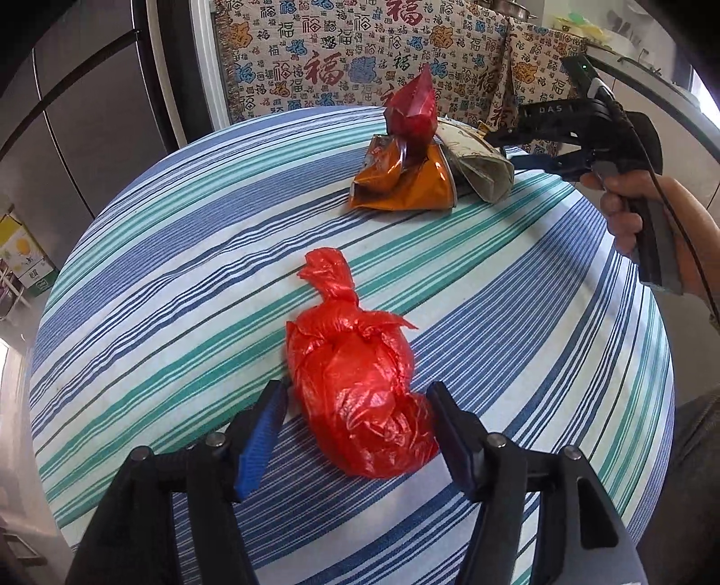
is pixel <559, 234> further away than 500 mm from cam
No.
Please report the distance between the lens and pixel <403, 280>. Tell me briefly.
Maybe 163 mm.
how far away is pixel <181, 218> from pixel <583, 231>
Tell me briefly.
That's roughly 401 mm.
